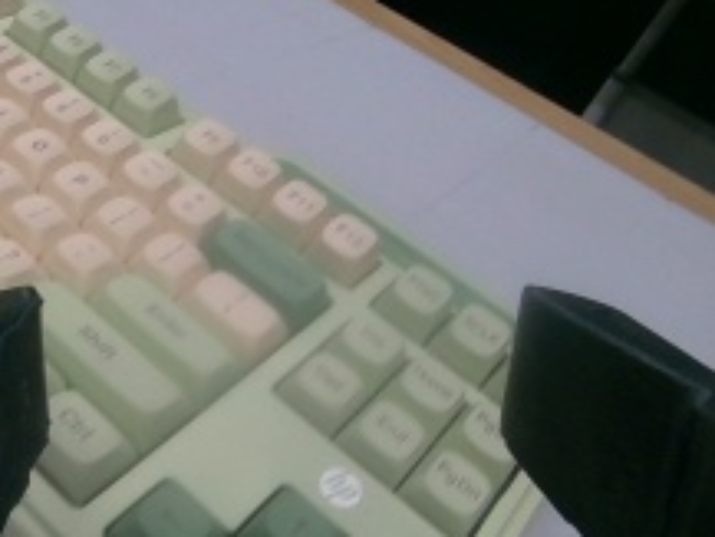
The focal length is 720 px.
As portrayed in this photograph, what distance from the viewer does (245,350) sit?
17.9 centimetres

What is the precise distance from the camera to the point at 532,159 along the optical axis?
401mm

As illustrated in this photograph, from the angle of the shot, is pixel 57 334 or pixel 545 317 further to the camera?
pixel 57 334

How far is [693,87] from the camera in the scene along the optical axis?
1.575m

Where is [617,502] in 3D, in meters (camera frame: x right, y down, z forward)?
(0.028, 0.026, 0.085)

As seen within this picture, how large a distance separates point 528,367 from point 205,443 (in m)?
0.087

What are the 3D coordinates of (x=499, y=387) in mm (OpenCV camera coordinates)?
(37, 32, 202)

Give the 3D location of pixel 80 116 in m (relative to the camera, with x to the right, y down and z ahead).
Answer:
(-0.087, -0.048, 0.217)

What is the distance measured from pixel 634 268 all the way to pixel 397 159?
11.7 centimetres

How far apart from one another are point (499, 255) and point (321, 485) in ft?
0.581

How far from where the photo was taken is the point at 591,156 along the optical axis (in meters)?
0.430

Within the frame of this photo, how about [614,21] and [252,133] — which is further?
[614,21]

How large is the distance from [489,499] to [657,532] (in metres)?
0.098

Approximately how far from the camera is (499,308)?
0.760 ft

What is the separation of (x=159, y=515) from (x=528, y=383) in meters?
0.079

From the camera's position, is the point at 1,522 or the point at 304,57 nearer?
the point at 1,522

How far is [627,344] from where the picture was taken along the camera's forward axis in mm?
86

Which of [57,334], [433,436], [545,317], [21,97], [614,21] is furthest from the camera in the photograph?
[614,21]

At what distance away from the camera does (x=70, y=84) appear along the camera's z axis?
0.788 feet

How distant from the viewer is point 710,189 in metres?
1.629

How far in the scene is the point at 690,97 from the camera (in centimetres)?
158.3

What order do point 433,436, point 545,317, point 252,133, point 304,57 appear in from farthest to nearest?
point 304,57, point 252,133, point 433,436, point 545,317

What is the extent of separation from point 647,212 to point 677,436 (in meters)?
0.346
